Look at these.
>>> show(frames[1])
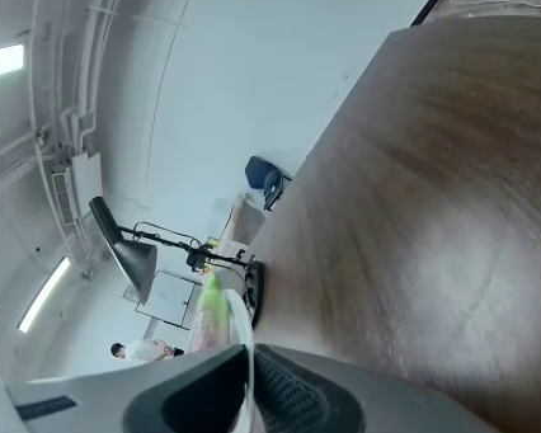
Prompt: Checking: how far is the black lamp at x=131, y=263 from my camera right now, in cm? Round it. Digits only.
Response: 38

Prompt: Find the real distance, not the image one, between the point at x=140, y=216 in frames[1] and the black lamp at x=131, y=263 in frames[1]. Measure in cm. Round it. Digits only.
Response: 331

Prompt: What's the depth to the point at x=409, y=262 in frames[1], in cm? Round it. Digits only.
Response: 16

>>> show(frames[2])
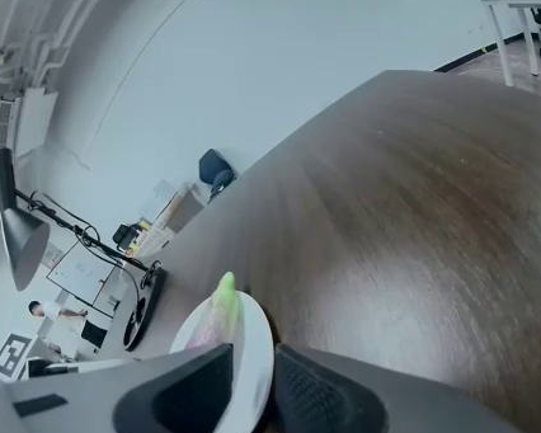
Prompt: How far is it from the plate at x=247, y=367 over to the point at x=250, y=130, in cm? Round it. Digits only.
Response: 224

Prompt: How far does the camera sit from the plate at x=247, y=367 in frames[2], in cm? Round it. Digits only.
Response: 12

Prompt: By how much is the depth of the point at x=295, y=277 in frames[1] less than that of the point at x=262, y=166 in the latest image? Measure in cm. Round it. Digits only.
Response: 8

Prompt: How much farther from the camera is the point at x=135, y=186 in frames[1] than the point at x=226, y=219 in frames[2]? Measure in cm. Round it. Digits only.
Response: 229

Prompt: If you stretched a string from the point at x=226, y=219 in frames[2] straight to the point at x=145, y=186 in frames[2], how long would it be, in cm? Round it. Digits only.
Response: 266

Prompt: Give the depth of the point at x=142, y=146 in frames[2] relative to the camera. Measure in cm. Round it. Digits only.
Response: 211

